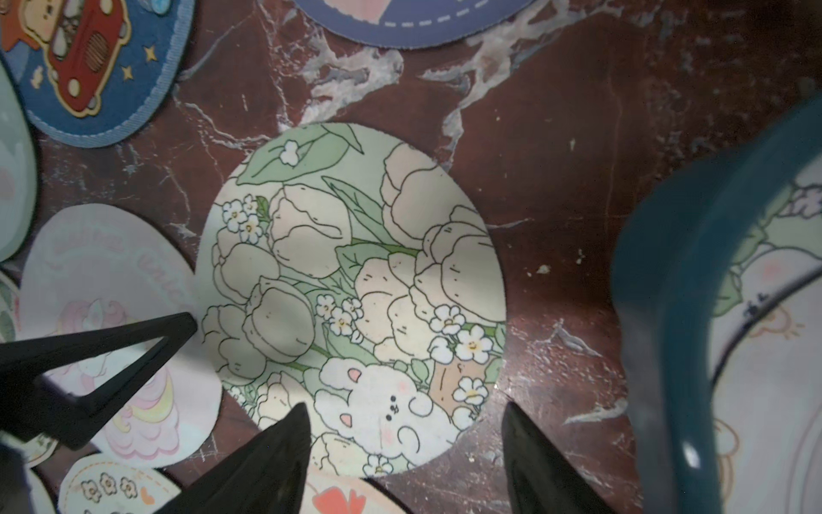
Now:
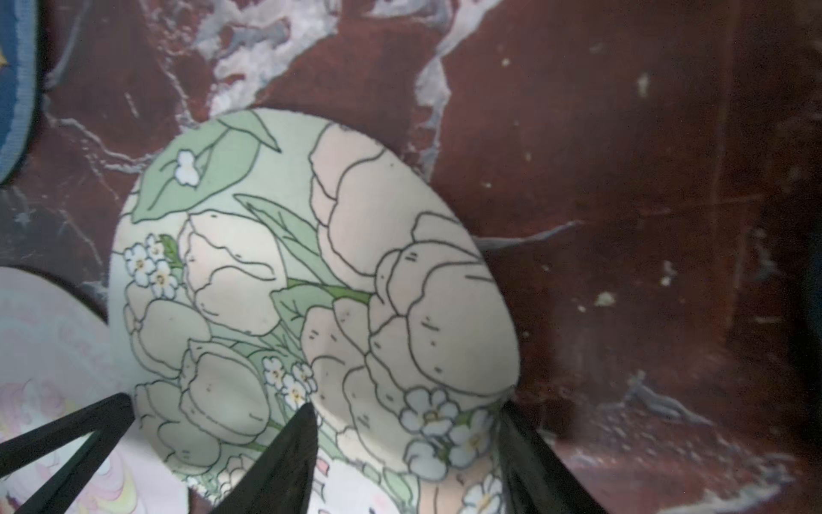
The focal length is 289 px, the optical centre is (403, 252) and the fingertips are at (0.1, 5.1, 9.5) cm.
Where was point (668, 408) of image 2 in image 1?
[576, 344]
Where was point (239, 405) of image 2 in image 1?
[288, 331]
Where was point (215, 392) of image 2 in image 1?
[272, 319]
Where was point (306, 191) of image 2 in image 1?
[378, 182]
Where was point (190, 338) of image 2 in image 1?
[262, 275]
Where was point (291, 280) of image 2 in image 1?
[355, 239]
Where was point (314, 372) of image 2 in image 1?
[363, 304]
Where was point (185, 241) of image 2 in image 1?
[275, 203]
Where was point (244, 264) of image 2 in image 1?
[318, 225]
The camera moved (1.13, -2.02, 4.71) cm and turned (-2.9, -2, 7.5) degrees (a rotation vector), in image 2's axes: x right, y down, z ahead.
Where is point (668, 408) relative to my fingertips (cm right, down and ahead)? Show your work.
In image 1: (576, 344)
Lens distortion: small
With the camera's turn undone = (576, 344) rotated by (2.9, 2, -7.5) degrees = (597, 306)
Shift in y = 306 - 408 = -102 px
Pixels from centre = 306 - 252 = 54 px
Depth = (focal length * move down - pixels from centre * move ahead) / shift = (289 * (-2.02) - 54 * 4.71) / (-102) = (-583.78 - 254.34) / (-102) = -838.12 / (-102) = 8.2 cm
Right of the camera ≈ 7.6 cm
Down from the camera ≈ 4.1 cm
From the fingertips = (right, down, depth) - fingertips = (7.6, 4.1, 8.2) - (0.1, 5.1, 9.5) = (7.5, -1.0, -1.3) cm
Between the fingers? no
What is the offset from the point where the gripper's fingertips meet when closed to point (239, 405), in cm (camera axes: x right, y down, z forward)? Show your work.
In image 1: (288, 331)
Lens distortion: small
With the camera's turn undone = (288, 331) rotated by (2.9, 2, -7.5) degrees = (311, 328)
Shift in y = 328 - 405 = -77 px
Pixels from centre = 328 - 252 = 76 px
Depth = (focal length * move down - pixels from centre * move ahead) / shift = (289 * (-2.02) - 76 * 4.71) / (-77) = (-583.78 - 357.96) / (-77) = -941.74 / (-77) = 12.2 cm
Right of the camera ≈ -6.9 cm
Down from the camera ≈ 6.0 cm
From the fingertips = (right, down, depth) - fingertips = (-6.9, 6.0, 12.2) - (0.1, 5.1, 9.5) = (-7.0, 0.9, 2.7) cm
Between the fingers? no
